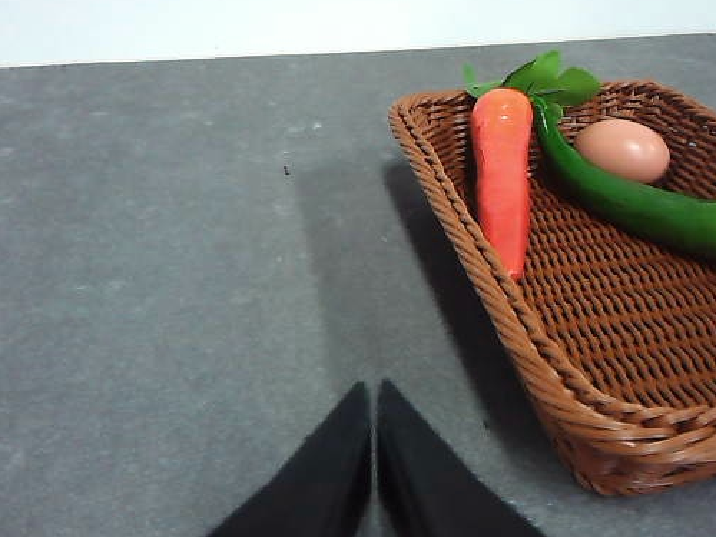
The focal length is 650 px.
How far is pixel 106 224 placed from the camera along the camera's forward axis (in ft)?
1.367

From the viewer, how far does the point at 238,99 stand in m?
0.601

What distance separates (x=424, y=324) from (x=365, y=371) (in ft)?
0.147

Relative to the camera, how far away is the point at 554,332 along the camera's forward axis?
1.002 feet

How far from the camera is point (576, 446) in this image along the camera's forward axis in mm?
211

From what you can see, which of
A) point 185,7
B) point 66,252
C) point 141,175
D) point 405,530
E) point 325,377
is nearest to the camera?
point 405,530

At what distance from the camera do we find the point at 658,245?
363 mm

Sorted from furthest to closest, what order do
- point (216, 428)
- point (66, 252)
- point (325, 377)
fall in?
point (66, 252) > point (325, 377) > point (216, 428)

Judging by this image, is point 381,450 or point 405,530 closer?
point 405,530

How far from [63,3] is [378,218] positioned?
1.457 feet

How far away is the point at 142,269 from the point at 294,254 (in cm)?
8.6

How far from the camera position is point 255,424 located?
0.918 feet

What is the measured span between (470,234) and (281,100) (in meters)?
0.366

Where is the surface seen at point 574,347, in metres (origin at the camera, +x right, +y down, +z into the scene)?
(0.099, 0.036, 0.297)

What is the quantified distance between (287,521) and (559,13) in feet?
2.521

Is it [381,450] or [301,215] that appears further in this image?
[301,215]

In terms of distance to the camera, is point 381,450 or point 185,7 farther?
point 185,7

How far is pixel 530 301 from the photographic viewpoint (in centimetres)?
32.5

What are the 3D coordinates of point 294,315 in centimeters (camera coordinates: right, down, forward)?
(-3.3, 2.4, 33.9)

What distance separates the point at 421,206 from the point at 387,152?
0.291 ft

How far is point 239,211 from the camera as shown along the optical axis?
42.9cm

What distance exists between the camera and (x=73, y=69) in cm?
67.4

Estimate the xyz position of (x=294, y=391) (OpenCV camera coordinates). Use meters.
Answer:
(-0.028, 0.055, 0.295)
